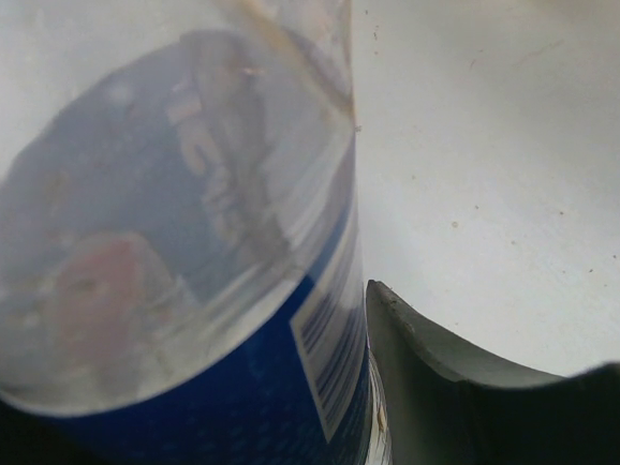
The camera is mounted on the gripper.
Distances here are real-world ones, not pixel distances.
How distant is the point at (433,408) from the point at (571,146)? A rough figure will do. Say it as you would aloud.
Twenty-one centimetres
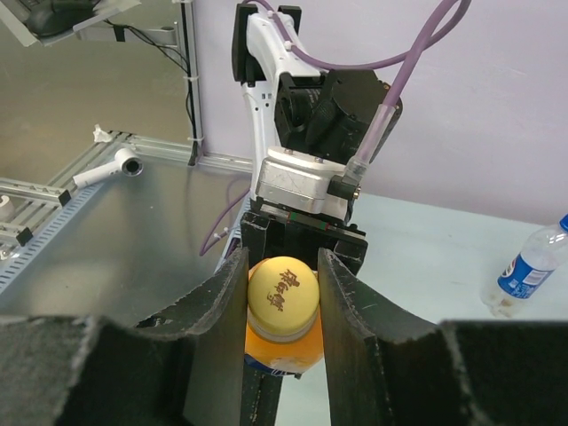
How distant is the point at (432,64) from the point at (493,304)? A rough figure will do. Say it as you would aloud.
Fifty centimetres
